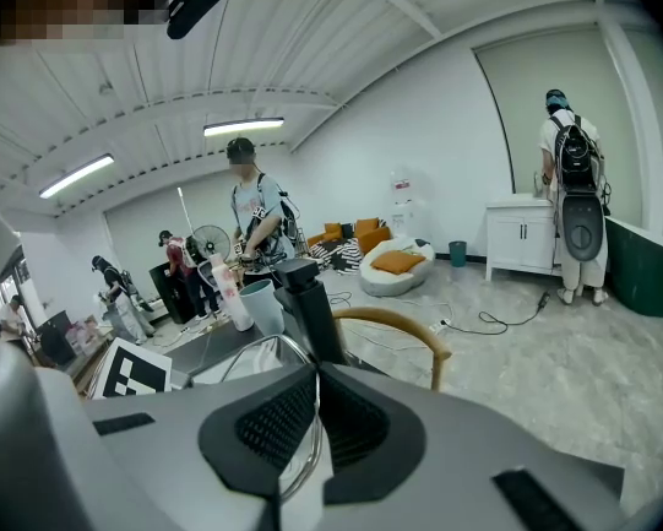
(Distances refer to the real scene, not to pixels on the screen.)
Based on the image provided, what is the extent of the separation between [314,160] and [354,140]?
3.928 feet

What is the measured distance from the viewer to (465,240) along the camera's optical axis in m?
2.118

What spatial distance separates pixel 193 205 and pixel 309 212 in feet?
8.789

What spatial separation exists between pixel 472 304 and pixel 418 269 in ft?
2.049

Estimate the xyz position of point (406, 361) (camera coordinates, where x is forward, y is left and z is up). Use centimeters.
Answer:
(110.4, -50.5, -63.1)

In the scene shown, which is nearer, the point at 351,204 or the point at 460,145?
the point at 460,145

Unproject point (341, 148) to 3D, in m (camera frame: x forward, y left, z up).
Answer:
(3.102, -0.192, 2.125)

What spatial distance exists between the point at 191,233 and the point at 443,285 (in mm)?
4437

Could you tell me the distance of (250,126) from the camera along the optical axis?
220.2cm

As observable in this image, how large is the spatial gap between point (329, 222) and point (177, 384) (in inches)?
163.41

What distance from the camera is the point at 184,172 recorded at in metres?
2.973

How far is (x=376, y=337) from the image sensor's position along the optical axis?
1.397 meters

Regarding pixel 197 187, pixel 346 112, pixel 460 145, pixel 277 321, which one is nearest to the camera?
pixel 277 321

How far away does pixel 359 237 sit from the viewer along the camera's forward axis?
108.69 inches

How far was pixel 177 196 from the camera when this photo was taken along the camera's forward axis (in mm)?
3053

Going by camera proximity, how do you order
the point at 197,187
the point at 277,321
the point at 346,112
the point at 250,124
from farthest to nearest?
the point at 197,187, the point at 346,112, the point at 250,124, the point at 277,321

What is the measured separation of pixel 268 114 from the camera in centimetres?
257.7

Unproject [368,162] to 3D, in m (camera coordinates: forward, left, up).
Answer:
(2.808, -0.604, 1.677)

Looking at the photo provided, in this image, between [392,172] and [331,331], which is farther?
[392,172]

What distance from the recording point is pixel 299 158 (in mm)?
4063

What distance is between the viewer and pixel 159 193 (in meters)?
2.835

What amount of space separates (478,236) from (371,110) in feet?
7.632

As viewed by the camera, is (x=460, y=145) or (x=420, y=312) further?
(x=460, y=145)
